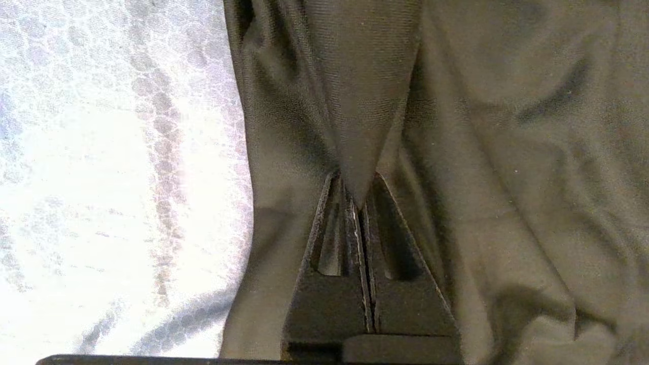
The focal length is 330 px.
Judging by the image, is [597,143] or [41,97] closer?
[41,97]

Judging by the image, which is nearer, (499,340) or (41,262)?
(41,262)

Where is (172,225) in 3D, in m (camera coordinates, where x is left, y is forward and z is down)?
(0.067, 0.143, 0.017)

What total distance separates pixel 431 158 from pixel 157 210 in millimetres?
120

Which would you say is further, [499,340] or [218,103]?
[499,340]

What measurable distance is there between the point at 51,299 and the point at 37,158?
69 mm

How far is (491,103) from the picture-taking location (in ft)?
0.46

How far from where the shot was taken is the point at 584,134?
0.15 meters

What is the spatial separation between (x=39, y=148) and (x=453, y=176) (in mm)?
167

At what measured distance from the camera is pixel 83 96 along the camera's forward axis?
119mm

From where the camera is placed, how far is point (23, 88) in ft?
0.38

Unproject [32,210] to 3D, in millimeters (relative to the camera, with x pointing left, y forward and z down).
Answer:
(118, 131, 9)

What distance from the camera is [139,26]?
114 millimetres

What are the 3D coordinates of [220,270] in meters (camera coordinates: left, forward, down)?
(0.049, 0.156, 0.039)

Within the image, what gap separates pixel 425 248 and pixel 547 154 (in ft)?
0.24

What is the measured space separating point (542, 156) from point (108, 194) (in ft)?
0.63

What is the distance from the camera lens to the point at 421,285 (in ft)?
0.26

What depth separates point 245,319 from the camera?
6.50 inches

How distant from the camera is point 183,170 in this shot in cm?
13.6

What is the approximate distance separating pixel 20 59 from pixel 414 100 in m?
0.14

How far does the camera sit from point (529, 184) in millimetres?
160
